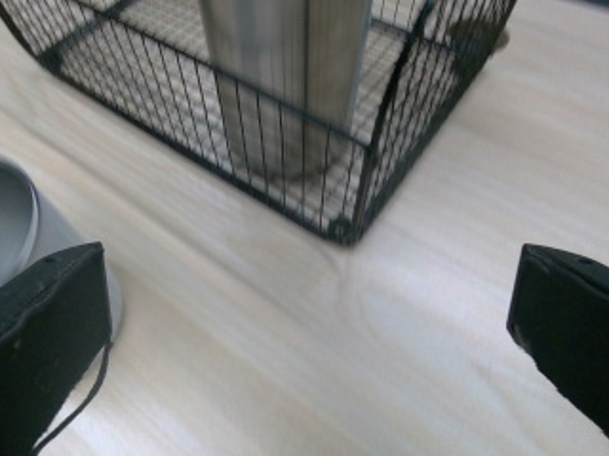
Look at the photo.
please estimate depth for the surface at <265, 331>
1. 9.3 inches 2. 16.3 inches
1.
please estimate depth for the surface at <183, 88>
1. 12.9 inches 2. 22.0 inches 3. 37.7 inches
1.
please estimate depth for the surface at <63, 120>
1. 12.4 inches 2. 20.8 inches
1.
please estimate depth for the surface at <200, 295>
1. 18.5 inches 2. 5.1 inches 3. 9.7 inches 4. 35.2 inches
3.
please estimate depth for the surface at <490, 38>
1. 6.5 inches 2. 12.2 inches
2.
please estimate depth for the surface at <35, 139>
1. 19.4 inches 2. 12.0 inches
2.
